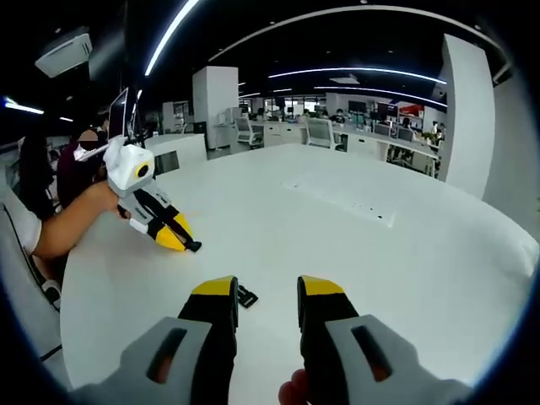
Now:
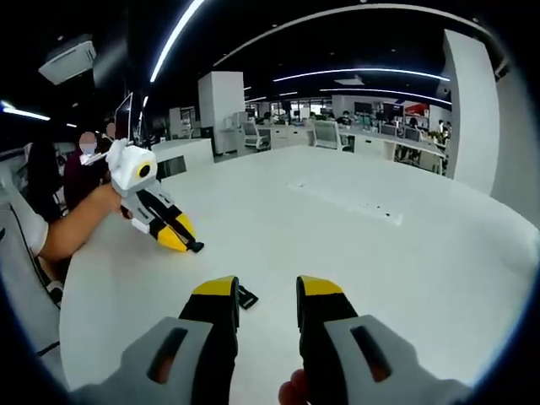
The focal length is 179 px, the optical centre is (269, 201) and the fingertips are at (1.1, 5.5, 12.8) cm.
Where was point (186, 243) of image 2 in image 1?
[184, 242]
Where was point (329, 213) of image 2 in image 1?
[323, 214]
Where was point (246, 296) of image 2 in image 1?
[246, 296]
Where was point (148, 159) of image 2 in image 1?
[146, 159]
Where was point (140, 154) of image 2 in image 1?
[138, 154]
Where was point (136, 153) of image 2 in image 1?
[134, 153]
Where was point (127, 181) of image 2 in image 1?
[126, 181]
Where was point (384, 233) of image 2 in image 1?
[377, 234]
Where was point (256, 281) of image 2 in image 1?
[255, 280]
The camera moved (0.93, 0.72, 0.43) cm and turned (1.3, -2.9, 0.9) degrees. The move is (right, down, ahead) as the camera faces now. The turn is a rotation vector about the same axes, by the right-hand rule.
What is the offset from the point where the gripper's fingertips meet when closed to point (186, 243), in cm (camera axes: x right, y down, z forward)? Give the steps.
Same point in image 1: (184, 242)
Lens distortion: small
With the camera's turn undone = (184, 242) rotated by (-1.3, 2.9, -0.9) degrees = (195, 247)
Disparity in x = 195 - 186 = 9 px, too small to triangulate
Estimated depth ≈ 25.2 cm
Right of the camera ≈ -12.8 cm
Down from the camera ≈ 6.6 cm
Offset = (right, down, depth) - fingertips = (-12.8, 6.6, 25.2) - (1.1, 5.5, 12.8) = (-13.9, 1.1, 12.4) cm
Would closing now pinch that exact spot? no
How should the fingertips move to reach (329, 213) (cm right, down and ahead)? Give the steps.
Same point in image 1: (323, 214)
Lens distortion: small
With the camera's turn undone = (323, 214) rotated by (-1.3, 2.9, -0.9) degrees = (333, 217)
Disparity in x = 333 - 329 = 4 px, too small to triangulate
Estimated depth ≈ 32.2 cm
Right of the camera ≈ 11.3 cm
Down from the camera ≈ 2.4 cm
Offset = (right, down, depth) - fingertips = (11.3, 2.4, 32.2) - (1.1, 5.5, 12.8) = (10.2, -3.1, 19.4) cm
Would closing now pinch that exact spot? no
